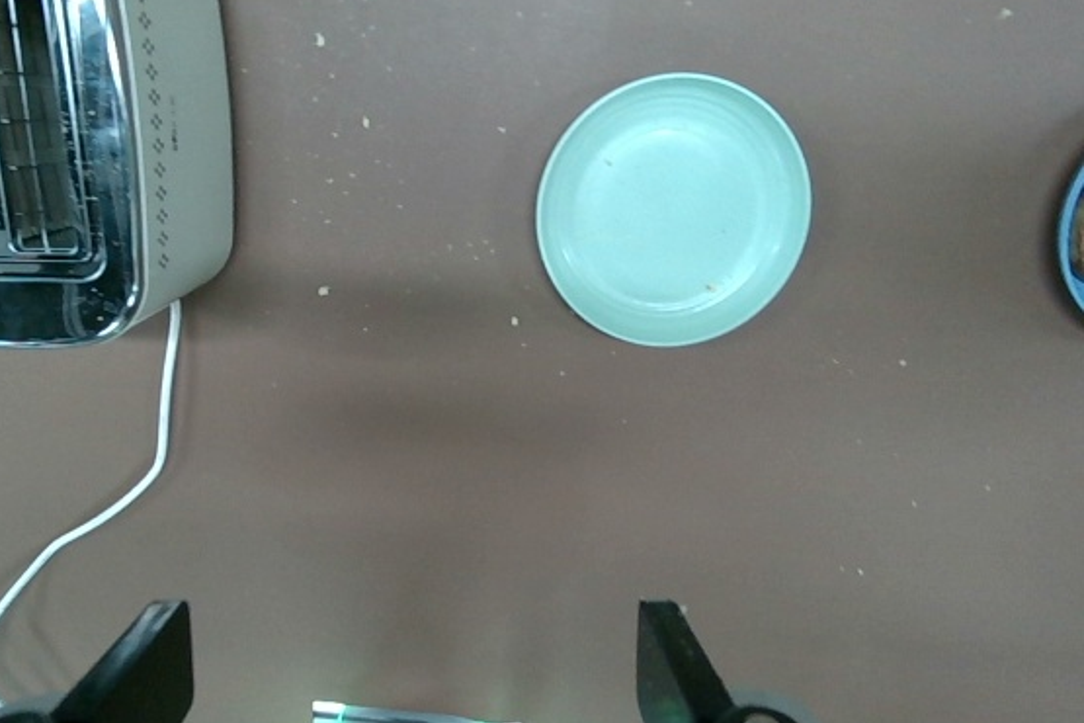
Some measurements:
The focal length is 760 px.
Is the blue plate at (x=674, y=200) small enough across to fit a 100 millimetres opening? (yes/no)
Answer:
no
